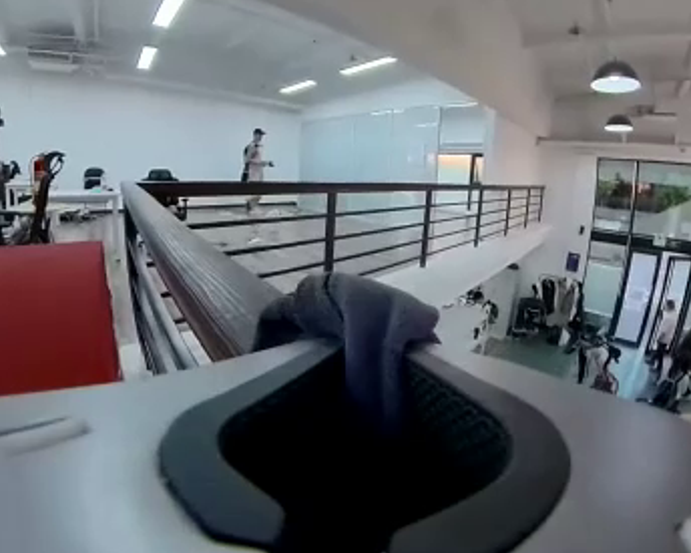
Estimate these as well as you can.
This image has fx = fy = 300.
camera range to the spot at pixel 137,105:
4.28m
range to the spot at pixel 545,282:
5.50m
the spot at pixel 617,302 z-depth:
4.79m
